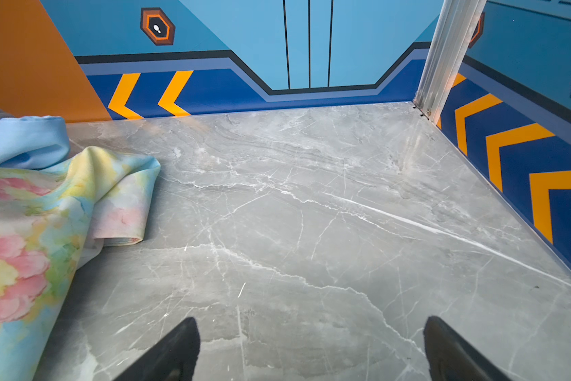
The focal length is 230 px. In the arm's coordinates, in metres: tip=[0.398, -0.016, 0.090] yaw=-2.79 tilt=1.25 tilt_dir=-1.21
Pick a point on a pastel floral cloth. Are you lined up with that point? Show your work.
Pastel floral cloth: pixel (75, 207)
Spot straight below the gripper: (309, 371)
Offset right in the image ≈ -0.179 m
Offset up in the image ≈ 0.088 m
Image right, in the arm's axes = (cos(yaw), sin(yaw)) = (cos(-2.79), sin(-2.79)) = (-0.939, -0.344)
Image up, in the arm's axes = (-sin(yaw), cos(yaw)) = (0.344, -0.939)
Move = offset right × image right + offset up × image up = -0.179 × (-0.939, -0.344) + 0.088 × (0.344, -0.939) = (0.198, -0.021) m
Target = tip + move = (0.398, -0.016) + (0.198, -0.021) = (0.596, -0.037) m
Length of the move = √(0.198² + (-0.021)²) = 0.199 m
Lined up (within 0.02 m)? 0.199 ≥ 0.02, so no
